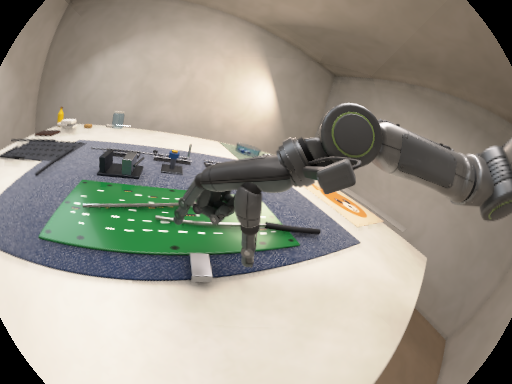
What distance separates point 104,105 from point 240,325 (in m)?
2.40

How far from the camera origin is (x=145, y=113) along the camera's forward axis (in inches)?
62.61

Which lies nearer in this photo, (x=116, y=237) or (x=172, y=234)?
(x=116, y=237)

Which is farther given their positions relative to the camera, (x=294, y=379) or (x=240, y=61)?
(x=240, y=61)

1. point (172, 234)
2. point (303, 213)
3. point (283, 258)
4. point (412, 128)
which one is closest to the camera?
point (172, 234)

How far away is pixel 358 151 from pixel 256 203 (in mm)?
129

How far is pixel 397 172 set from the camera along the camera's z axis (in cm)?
15.6

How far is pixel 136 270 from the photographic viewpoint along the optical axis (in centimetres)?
24.0

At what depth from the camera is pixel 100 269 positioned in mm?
197

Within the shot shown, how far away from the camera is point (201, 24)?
4.237ft

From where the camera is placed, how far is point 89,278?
0.17m

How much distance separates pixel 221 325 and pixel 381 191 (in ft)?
7.51

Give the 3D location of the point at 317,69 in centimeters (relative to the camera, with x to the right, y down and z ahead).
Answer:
(101.7, -202.5, 220.9)

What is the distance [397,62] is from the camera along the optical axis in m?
1.08

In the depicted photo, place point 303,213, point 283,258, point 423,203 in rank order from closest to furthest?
point 283,258, point 303,213, point 423,203

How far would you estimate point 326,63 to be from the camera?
204.8cm

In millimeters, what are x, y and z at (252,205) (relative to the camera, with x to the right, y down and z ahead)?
(-4, 16, 200)

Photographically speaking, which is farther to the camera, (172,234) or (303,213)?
(303,213)

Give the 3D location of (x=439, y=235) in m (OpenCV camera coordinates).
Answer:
(1.997, 0.473, 1.050)

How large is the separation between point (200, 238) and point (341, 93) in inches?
120.27

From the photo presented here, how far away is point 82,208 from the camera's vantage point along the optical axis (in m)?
0.28

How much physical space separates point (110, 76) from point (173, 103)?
934 mm

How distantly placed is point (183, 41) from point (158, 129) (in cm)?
114.3
